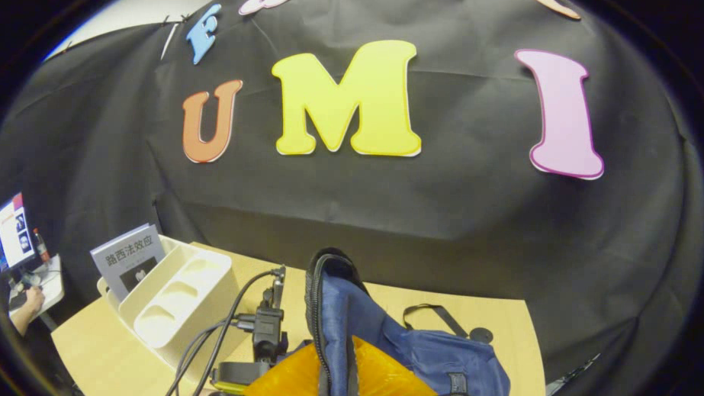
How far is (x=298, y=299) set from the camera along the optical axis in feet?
1.73

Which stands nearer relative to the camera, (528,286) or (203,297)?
(203,297)

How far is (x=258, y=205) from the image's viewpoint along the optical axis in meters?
0.65

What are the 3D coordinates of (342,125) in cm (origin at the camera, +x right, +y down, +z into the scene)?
(-1.9, -18.5, 52.4)

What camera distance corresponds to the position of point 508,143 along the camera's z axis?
0.38m

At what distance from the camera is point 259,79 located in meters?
0.57

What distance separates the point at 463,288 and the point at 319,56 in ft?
2.40

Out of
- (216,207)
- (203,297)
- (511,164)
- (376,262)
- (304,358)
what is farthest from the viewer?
(216,207)

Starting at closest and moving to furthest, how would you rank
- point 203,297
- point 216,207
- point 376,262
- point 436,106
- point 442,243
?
point 203,297 → point 436,106 → point 442,243 → point 376,262 → point 216,207

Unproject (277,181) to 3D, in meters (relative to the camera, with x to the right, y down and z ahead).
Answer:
(-0.194, -0.054, 0.619)

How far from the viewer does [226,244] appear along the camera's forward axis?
0.76 metres

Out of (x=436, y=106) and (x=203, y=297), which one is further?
(x=436, y=106)

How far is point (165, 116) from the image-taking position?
747 millimetres

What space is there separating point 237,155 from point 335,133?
0.32m

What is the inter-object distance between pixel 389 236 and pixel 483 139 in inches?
12.18

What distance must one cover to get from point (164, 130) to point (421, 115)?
971 mm

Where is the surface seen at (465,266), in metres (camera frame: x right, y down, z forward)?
(0.264, 0.169, 0.496)

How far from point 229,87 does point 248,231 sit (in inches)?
20.53

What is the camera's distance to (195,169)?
73.2 cm

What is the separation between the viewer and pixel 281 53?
0.53 meters

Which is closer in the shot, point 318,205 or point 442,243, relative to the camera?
point 442,243

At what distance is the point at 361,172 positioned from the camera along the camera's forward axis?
0.53m

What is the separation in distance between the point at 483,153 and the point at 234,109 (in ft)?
2.16
